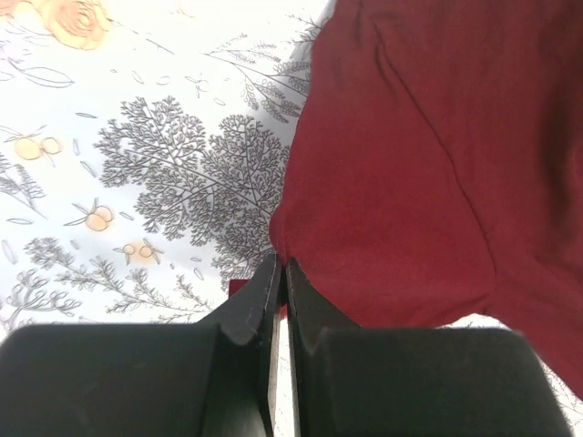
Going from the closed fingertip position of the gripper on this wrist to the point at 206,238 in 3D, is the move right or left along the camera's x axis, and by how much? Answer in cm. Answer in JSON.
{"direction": "left", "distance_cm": 4.4}

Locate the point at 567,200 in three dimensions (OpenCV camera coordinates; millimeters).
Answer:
(189, -14, 235)

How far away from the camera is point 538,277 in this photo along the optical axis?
24.9 centimetres

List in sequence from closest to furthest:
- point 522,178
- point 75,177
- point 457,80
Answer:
point 75,177, point 457,80, point 522,178

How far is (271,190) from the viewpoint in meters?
0.21

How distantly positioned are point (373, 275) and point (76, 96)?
0.19m

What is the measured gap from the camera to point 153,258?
0.20m

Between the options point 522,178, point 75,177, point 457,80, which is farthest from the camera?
point 522,178

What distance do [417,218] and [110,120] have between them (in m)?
0.18

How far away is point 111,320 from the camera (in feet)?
0.69

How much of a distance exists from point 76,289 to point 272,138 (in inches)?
5.54

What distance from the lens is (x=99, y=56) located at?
169 millimetres

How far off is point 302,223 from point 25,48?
15.7cm

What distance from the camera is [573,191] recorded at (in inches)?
9.15

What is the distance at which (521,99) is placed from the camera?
21.8 cm

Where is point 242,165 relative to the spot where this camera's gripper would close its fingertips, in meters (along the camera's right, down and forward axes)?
(-0.022, -0.050, 0.050)

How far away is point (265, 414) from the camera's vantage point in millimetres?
70

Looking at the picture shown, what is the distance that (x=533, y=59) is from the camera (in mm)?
211

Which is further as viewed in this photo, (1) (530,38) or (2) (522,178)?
(2) (522,178)

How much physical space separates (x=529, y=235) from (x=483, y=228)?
36 millimetres

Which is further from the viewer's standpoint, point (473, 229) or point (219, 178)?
point (473, 229)

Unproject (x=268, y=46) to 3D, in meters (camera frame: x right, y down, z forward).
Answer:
(-0.008, -0.090, 0.183)

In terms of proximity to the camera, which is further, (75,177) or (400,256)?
(400,256)

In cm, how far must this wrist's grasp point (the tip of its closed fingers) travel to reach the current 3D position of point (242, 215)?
6.7

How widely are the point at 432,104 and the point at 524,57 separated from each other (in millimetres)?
63

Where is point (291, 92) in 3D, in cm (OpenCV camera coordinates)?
(0.4, -7.0, 19.3)

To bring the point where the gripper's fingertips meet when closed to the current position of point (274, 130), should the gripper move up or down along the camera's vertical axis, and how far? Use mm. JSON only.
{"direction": "up", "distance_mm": 68}
